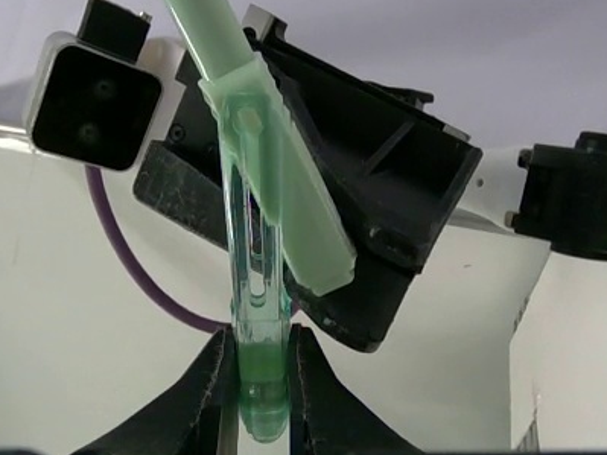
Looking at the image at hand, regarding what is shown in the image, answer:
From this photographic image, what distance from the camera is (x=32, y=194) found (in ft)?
3.34

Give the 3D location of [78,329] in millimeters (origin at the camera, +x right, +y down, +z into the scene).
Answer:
(-491, 222, 1285)

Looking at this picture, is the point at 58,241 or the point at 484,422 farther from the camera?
the point at 484,422

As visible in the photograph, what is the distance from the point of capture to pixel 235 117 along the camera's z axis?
107 mm

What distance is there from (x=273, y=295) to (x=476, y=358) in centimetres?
102.8

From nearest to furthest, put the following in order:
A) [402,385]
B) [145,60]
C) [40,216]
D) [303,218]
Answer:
1. [303,218]
2. [145,60]
3. [40,216]
4. [402,385]

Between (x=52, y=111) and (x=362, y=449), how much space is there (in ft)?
0.60

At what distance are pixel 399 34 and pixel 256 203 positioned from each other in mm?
638

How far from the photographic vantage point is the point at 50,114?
21.4cm

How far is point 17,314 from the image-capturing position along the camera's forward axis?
1.30 metres

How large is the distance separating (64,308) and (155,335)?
202 millimetres

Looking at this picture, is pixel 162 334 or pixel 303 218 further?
pixel 162 334

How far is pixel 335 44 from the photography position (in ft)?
2.38

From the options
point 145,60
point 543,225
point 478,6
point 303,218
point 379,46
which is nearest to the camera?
point 303,218

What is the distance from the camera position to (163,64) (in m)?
0.23

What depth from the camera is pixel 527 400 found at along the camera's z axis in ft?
2.90

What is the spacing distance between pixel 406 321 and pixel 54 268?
2.224ft

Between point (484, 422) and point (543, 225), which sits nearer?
point (543, 225)

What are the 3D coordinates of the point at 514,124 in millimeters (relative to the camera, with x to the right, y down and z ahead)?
(258, -126, 748)

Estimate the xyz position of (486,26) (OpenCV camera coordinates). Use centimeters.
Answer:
(20.0, -21.9, 67.4)

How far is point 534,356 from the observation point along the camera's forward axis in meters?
0.89

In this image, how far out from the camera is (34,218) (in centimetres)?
106.2

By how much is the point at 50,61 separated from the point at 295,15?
0.54 metres
